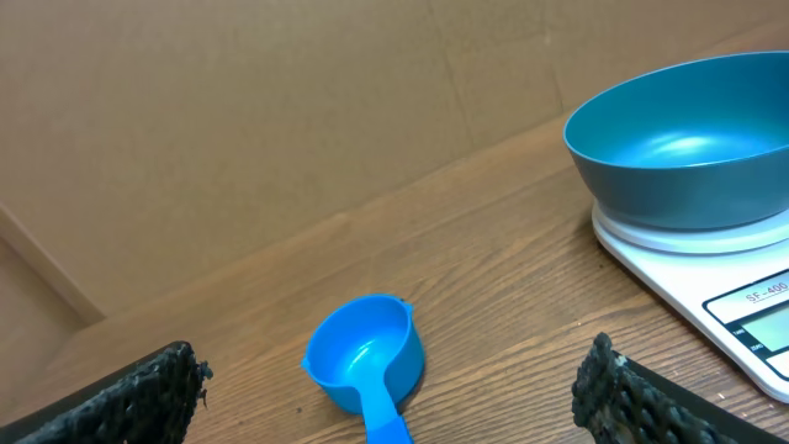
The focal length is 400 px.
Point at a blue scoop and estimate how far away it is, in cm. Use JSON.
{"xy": [363, 363], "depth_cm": 33.1}
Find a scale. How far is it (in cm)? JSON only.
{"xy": [716, 270], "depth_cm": 25.3}
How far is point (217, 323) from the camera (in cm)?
48.6
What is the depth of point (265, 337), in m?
0.422
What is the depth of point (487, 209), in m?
0.463
